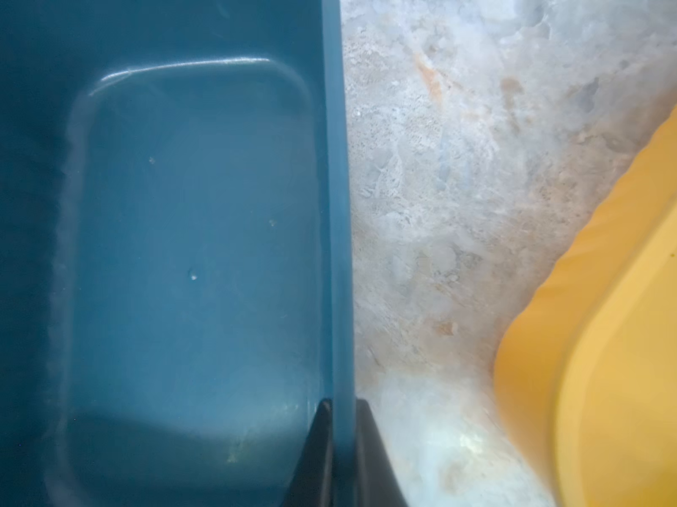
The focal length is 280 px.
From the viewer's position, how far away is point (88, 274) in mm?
147

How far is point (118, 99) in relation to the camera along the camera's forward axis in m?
0.154

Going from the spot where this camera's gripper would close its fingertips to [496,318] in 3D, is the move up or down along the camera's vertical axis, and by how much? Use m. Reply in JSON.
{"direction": "up", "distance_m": 0.021}

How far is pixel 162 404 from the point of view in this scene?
0.138m

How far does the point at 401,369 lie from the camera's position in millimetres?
136

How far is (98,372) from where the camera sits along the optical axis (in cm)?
14.2

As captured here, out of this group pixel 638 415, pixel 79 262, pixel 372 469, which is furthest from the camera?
pixel 79 262

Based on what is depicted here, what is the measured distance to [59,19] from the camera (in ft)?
0.431

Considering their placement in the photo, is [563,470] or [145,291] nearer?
[563,470]

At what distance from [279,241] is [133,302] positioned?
7.8 cm

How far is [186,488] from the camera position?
0.132 metres

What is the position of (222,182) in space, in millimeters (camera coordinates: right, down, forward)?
(-58, -34, 145)

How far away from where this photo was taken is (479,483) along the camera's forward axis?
12.8cm

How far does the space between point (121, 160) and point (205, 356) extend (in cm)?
10.5

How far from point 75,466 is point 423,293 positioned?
0.183 metres

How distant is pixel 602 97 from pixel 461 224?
9.7 centimetres

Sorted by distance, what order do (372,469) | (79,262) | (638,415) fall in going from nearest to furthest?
(372,469) < (638,415) < (79,262)

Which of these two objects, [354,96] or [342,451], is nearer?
[342,451]

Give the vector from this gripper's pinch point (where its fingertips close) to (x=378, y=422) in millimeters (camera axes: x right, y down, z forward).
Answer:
(18, 25, 40)

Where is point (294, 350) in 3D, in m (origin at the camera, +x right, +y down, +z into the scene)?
(-0.021, 0.042, 0.133)

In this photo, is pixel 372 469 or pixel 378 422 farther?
pixel 378 422

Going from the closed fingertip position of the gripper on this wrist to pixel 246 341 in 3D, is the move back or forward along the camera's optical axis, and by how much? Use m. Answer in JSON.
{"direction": "forward", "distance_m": 0.042}

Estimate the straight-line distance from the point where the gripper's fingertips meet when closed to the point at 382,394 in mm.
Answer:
48

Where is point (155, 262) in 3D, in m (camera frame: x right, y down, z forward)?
(-0.091, 0.004, 0.144)

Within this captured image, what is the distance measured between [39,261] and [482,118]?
0.767 feet

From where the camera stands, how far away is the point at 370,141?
0.496ft
